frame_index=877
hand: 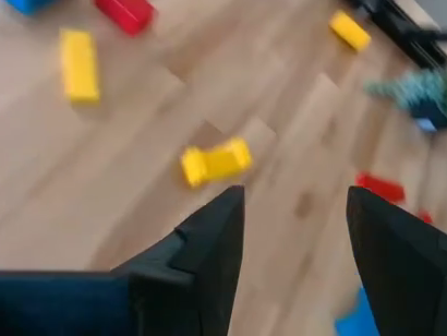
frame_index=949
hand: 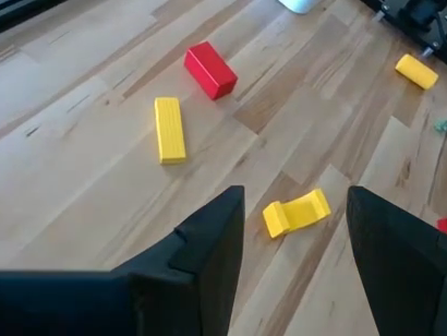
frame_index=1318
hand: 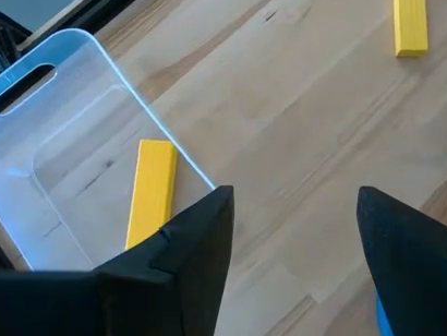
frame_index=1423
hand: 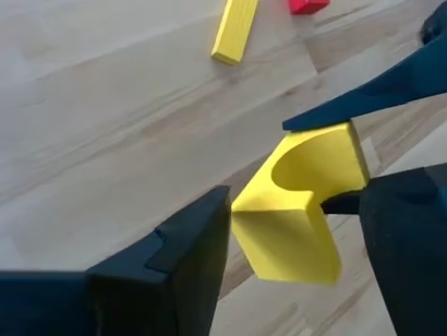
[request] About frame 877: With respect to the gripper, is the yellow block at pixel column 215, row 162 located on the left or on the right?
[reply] left
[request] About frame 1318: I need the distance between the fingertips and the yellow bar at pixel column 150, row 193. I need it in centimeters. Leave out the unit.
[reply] 20.6
